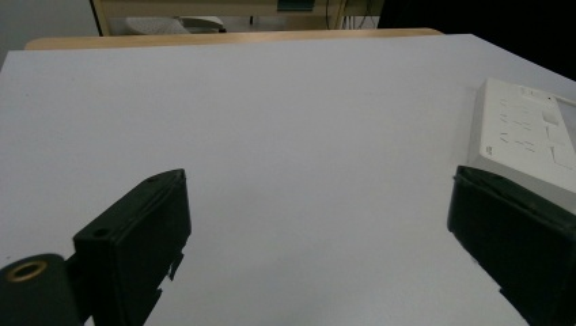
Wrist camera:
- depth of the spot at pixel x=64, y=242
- It's about 0.172 m away.
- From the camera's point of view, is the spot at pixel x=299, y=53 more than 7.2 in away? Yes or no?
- Yes
